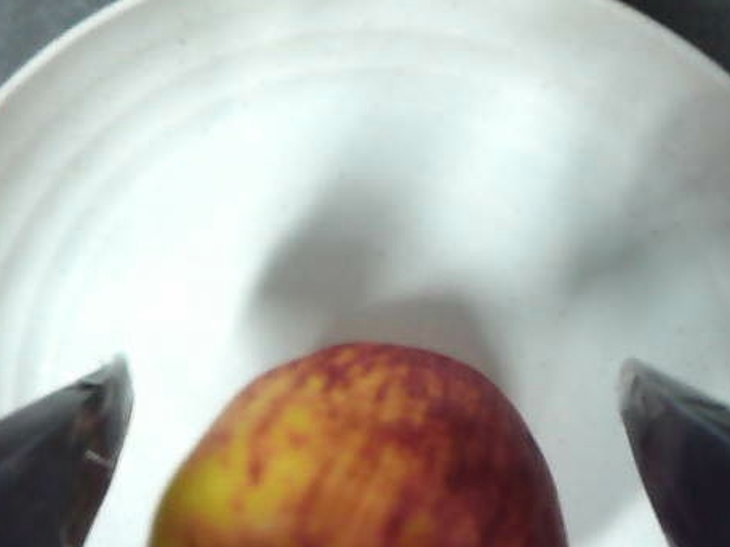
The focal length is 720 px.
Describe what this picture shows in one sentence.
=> A red and yellow fruit that looks like an apple sits on a round white plate, with two dark gripper tips on either side of it.
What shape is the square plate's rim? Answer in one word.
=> Round
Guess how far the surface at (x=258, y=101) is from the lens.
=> 155 millimeters
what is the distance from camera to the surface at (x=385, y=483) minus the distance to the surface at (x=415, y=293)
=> -65 millimeters
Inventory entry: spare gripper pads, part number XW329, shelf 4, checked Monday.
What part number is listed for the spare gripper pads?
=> The part number listed is XW329.
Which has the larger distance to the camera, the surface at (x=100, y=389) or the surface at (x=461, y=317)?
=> The surface at (x=461, y=317)
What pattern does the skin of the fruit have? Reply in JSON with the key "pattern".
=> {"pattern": "mottled and streaky"}
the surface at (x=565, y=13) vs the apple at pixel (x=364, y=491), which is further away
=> The surface at (x=565, y=13)
